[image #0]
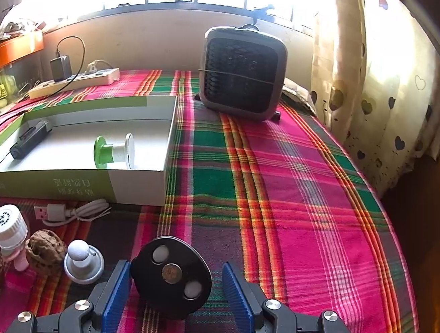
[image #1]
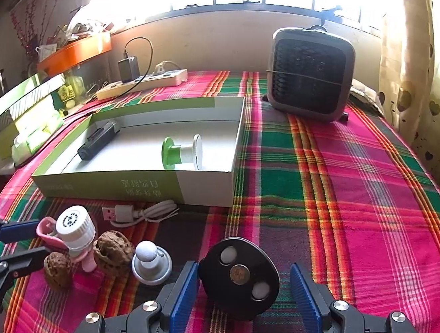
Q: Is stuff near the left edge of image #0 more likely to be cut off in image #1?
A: no
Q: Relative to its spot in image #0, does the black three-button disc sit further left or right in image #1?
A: right
